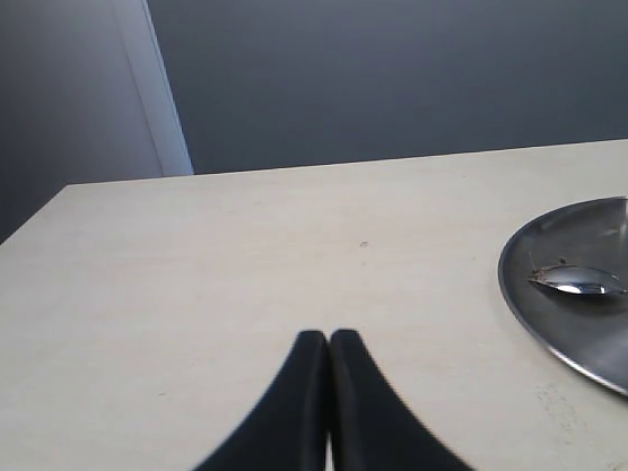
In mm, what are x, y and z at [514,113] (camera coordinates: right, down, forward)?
(367, -224, 1015)

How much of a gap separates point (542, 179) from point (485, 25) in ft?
1.386

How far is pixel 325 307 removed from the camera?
1.504 ft

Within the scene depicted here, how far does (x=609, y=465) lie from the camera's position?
307 mm

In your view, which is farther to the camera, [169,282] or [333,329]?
[169,282]

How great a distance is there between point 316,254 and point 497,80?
0.622 m

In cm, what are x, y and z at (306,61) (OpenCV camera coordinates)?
(-1.3, -30.5, 97.1)

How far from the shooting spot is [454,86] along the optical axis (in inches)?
38.89

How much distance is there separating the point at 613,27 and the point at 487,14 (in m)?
0.211

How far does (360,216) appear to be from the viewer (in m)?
0.589

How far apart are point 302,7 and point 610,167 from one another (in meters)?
0.550

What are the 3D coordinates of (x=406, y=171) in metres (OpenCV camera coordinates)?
(0.112, -0.079, 0.674)

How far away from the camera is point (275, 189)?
676 mm

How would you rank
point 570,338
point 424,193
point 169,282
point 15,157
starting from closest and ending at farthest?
point 570,338 < point 169,282 < point 424,193 < point 15,157

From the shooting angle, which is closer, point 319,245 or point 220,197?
point 319,245

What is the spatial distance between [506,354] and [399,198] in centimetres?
26.1

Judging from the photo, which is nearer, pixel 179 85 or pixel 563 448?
pixel 563 448

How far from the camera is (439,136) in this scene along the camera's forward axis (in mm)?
1047

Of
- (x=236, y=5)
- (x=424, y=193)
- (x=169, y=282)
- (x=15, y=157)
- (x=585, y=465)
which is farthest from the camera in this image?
(x=15, y=157)

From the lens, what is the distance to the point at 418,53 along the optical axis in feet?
3.130

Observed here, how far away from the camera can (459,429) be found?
0.340 m

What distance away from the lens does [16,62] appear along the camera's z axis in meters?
1.008

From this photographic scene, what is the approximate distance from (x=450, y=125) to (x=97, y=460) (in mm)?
856
